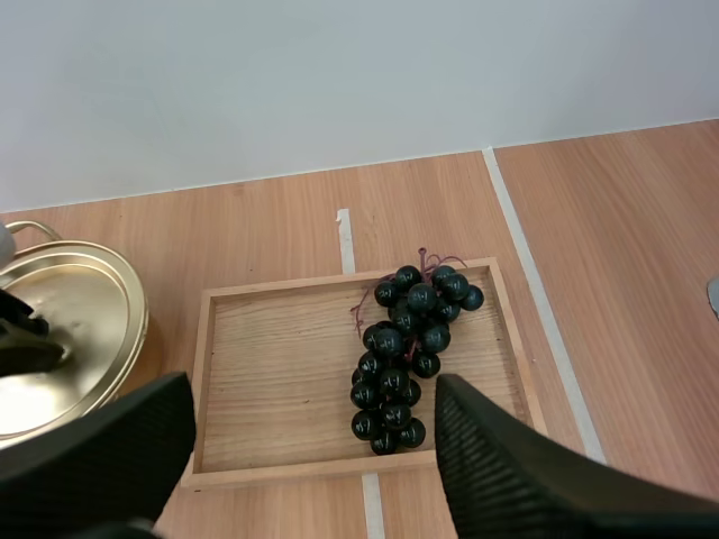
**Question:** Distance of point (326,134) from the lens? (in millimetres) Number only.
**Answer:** 440

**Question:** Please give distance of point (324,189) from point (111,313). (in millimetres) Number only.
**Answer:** 236

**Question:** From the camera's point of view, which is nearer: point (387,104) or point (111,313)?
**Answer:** point (111,313)

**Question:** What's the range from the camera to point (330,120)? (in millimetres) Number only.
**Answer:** 427

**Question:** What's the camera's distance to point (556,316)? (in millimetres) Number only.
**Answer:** 371

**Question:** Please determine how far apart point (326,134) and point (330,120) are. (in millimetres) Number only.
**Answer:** 17

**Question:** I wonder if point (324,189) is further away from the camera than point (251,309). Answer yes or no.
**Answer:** Yes.

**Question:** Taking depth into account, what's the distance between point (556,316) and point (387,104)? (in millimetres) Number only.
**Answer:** 248

